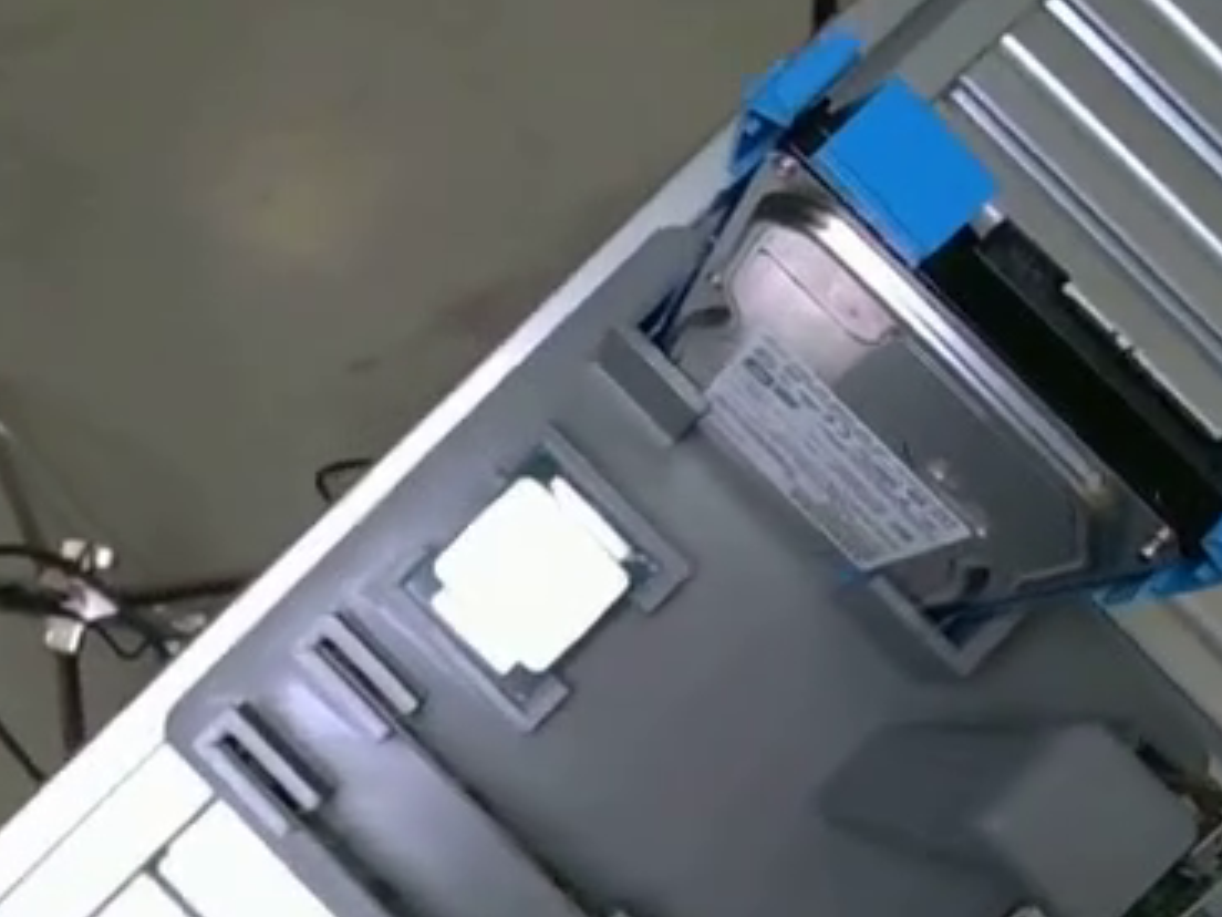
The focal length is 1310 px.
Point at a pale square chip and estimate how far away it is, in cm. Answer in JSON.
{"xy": [529, 573], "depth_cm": 35.3}
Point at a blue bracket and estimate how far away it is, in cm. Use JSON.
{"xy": [881, 151], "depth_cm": 21.6}
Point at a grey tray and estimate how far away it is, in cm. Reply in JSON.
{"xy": [818, 679], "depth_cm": 36.5}
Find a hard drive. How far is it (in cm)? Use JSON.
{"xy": [898, 400], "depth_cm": 24.9}
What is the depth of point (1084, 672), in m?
0.365
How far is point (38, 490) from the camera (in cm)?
124.5
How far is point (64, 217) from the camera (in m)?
1.259
